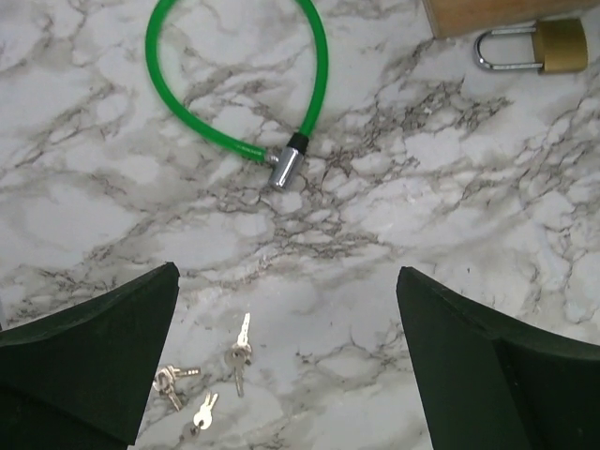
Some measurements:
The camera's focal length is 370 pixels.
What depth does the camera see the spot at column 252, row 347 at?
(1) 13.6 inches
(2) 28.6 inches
1
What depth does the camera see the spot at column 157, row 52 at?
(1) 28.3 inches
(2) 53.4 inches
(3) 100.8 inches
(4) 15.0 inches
4
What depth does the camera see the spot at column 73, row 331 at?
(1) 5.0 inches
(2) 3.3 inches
2
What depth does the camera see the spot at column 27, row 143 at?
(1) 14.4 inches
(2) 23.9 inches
1
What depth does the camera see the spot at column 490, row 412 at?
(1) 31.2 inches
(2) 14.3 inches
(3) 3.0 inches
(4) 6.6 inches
3
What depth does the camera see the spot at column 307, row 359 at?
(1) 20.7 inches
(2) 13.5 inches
2
